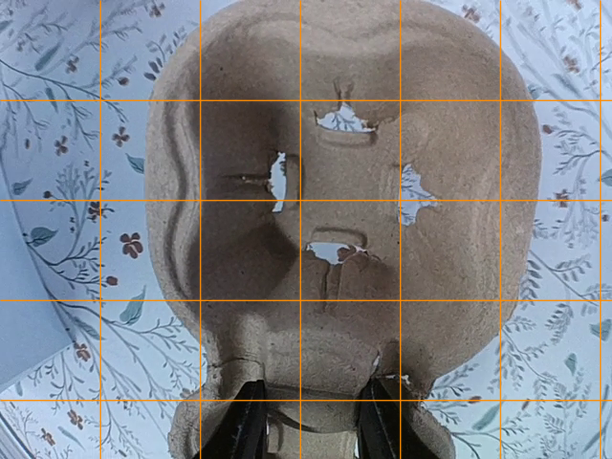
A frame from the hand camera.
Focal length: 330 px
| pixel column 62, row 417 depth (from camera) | 188 millimeters. |
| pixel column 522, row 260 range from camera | 72 millimeters. |
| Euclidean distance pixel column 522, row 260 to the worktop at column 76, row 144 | 246 millimeters. |
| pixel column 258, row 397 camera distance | 84 millimeters. |
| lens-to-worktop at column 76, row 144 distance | 178 millimeters. |
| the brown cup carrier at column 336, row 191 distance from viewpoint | 115 millimeters. |
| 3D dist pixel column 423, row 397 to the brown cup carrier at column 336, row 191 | 75 millimeters. |
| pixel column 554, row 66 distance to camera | 167 millimeters. |
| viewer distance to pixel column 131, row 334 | 182 millimeters. |
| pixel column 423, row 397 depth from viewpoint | 86 millimeters. |
